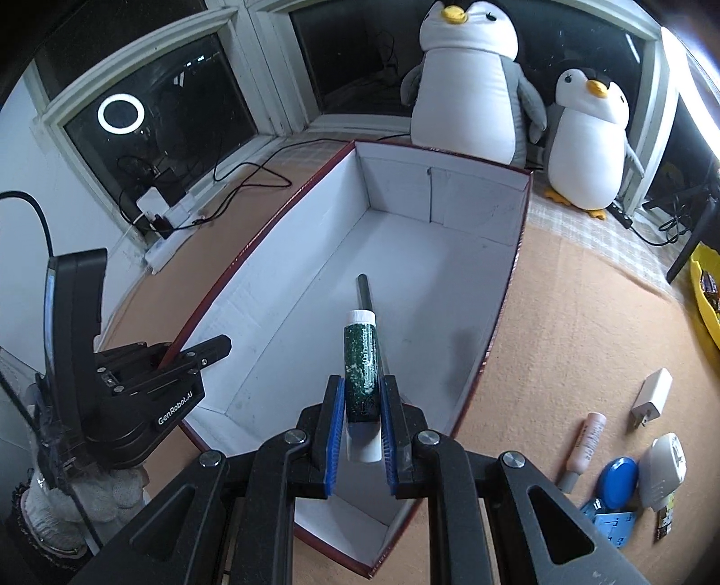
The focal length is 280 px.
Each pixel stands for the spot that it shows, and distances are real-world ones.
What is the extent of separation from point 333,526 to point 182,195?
20.64 inches

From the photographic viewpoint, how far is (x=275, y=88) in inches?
17.58

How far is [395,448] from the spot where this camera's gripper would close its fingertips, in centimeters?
5.6

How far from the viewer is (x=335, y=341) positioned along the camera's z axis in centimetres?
26.2

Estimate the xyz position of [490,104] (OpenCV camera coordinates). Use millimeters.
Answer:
(161, -259, 247)

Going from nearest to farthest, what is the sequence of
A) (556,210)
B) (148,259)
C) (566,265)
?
(566,265), (556,210), (148,259)

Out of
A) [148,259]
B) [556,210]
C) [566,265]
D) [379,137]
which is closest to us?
[566,265]

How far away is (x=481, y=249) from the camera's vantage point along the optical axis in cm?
28.6

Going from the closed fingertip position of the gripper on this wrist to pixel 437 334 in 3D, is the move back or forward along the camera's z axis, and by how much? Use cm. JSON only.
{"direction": "forward", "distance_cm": 11.8}

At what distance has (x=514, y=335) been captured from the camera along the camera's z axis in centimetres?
23.2

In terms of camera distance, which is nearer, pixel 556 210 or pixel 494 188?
pixel 494 188

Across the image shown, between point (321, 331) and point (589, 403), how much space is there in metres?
0.27

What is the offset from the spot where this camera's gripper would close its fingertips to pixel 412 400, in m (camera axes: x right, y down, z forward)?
(0.041, 0.037, 0.092)

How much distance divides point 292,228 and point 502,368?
22.6 cm

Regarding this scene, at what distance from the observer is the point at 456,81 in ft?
0.79

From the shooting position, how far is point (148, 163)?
0.33m

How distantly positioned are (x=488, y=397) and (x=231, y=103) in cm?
71.1

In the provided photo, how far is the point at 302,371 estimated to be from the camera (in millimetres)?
252

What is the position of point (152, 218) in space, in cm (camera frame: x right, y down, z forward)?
(-36.0, -16.1, 35.8)

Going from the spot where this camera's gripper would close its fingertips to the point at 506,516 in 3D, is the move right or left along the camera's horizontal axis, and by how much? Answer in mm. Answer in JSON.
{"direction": "right", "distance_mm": 35}

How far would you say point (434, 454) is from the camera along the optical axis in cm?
7.0

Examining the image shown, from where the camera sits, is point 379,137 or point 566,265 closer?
point 566,265

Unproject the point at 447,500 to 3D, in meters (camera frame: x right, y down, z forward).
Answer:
(0.020, 0.043, 0.051)

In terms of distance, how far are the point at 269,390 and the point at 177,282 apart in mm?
255

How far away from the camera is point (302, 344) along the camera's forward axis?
266 mm

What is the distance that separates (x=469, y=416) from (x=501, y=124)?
346mm
